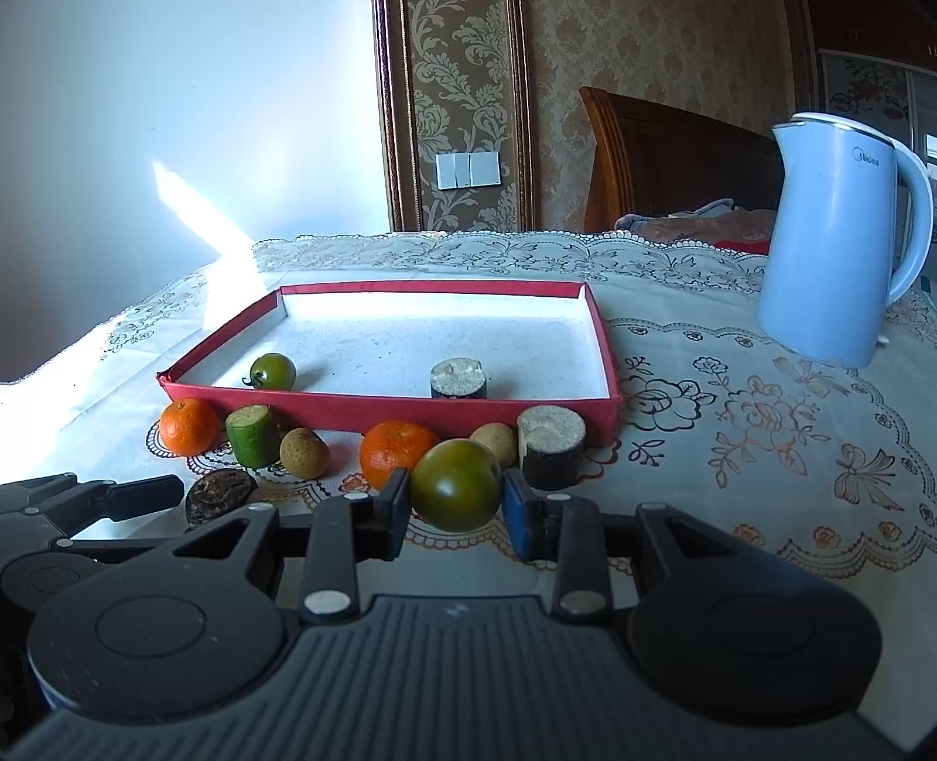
[request] Does the dark cut cylinder located at (460, 376) fit in 2.4 in of space side to side? Write 1 for yes and 0 for no.
[reply] 1
[request] What's the length of the vector from the dark cut cylinder located at (460, 376) to the tall pale-blue electric kettle located at (814, 263) (inches)? Just the number.
[reply] 13.5
[request] What's the camera's distance to the green tomato located at (457, 479) (inches)? Just the number.
[reply] 5.0
[request] Quick one: depth of the tall pale-blue electric kettle (inches)? Just the number.
[reply] 11.4
